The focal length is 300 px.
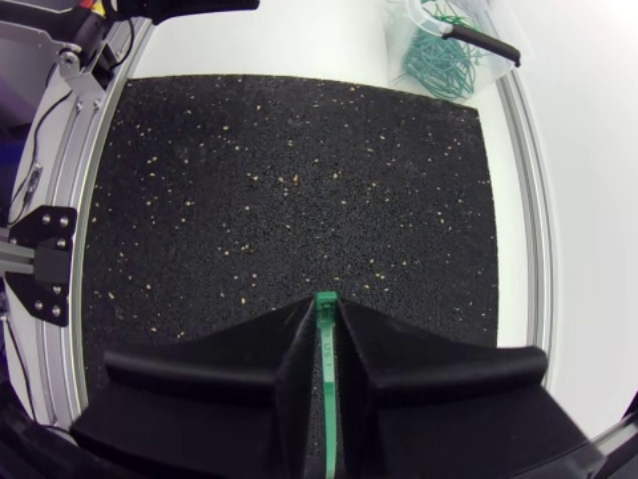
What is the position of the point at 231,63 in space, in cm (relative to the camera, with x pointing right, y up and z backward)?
(-13.8, 27.1, -39.9)

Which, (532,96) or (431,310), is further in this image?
(532,96)

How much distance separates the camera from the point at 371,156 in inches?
15.36

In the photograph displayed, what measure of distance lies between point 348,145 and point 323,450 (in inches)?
15.94

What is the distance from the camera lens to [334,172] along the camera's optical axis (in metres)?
0.38

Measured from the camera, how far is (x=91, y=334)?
1.003 feet

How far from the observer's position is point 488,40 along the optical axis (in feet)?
0.84

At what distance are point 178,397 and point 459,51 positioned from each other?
0.46m

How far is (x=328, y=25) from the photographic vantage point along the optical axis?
0.44 m

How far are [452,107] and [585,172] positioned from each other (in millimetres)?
248

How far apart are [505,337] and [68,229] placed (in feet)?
2.11

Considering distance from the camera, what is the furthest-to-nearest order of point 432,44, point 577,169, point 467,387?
1. point 577,169
2. point 432,44
3. point 467,387

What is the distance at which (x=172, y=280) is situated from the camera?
33.4 centimetres

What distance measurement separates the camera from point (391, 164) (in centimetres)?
39.2

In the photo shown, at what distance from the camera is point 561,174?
0.38 m

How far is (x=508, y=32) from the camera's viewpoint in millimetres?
302

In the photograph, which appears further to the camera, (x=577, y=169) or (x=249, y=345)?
(x=577, y=169)

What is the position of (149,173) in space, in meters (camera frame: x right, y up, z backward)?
(-0.225, 0.084, -0.350)

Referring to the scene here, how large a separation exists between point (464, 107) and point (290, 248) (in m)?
0.37

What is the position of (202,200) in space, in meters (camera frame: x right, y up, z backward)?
(-0.144, 0.047, -0.354)

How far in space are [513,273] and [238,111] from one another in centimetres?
47.9

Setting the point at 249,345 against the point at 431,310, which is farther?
the point at 431,310

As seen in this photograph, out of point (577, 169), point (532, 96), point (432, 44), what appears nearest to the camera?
point (432, 44)
